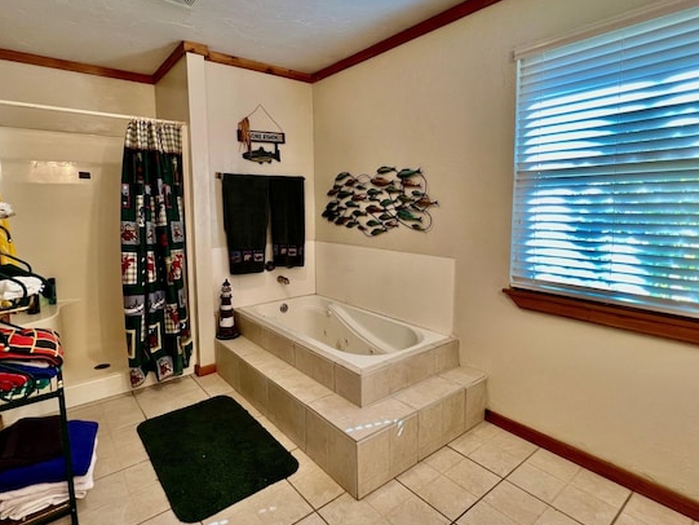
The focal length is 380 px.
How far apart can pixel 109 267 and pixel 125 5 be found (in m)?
2.06

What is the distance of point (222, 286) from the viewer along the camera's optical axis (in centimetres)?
305

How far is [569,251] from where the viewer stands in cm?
196

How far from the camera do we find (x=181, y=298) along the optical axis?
2.77 meters

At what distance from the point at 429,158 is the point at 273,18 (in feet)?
4.35

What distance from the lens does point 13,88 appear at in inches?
105

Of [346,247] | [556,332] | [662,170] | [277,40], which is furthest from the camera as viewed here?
[346,247]

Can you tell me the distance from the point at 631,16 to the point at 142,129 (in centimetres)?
278

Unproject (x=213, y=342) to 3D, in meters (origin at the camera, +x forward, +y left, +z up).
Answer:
(3.02, 1.09, -0.63)

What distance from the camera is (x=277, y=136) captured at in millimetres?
3230

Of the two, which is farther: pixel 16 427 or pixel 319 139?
pixel 319 139

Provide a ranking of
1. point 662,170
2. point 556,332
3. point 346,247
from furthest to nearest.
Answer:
point 346,247 > point 556,332 > point 662,170

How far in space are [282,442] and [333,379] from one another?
461 mm

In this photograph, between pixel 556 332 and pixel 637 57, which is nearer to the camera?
pixel 637 57

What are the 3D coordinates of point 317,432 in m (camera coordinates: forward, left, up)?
(1.99, 0.17, -0.87)

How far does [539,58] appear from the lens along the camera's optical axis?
1940 millimetres

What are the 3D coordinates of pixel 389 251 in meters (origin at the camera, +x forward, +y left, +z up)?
(2.86, -0.30, 0.09)

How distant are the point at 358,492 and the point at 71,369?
2432 millimetres

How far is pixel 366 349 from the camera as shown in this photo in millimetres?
2814

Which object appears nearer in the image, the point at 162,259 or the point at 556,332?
the point at 556,332

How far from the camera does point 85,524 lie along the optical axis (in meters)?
1.65

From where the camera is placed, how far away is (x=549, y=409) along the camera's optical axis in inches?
82.7

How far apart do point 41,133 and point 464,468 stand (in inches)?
147
